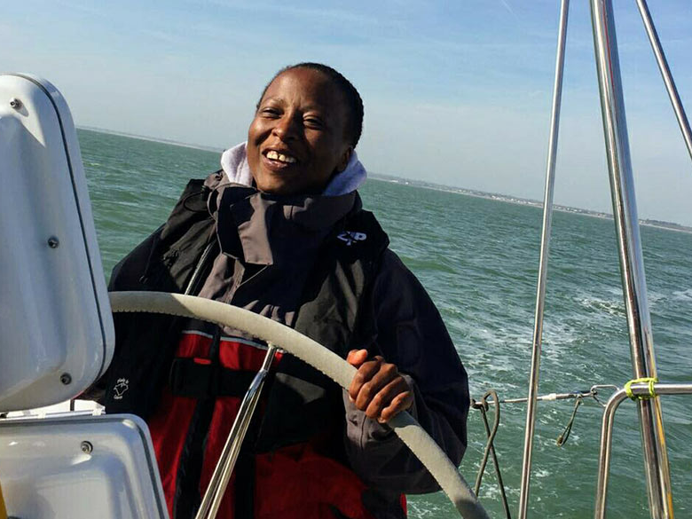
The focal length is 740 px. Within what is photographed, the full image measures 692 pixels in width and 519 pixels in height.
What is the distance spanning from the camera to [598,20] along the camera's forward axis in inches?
47.1

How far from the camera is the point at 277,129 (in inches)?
51.5

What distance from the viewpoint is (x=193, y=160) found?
185 ft

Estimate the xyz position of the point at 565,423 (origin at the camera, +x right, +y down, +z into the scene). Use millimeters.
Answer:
(1634, 1221, 5466)

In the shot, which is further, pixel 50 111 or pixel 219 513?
pixel 219 513

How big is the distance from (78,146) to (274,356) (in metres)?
0.59

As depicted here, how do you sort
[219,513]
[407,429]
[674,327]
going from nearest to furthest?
[407,429]
[219,513]
[674,327]

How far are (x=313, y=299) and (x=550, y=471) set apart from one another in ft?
12.9

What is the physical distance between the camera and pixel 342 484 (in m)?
1.19

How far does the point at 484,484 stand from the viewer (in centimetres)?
437

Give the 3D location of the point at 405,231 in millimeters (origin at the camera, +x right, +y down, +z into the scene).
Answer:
(1598, -734, 19660)

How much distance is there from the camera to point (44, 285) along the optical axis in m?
0.62

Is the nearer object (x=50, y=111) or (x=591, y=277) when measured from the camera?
(x=50, y=111)

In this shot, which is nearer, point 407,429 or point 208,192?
point 407,429

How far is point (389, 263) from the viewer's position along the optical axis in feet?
4.08

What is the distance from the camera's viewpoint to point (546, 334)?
27.5 ft

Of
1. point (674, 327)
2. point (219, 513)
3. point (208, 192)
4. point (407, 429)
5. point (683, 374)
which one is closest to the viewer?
point (407, 429)

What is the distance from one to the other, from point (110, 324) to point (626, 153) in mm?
867

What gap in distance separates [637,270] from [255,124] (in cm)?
71

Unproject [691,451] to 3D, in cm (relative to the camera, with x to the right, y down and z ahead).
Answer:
(256, 142, 542)

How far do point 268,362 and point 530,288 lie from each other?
39.5ft

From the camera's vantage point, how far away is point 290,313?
3.90 feet

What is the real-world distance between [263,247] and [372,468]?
0.39 m
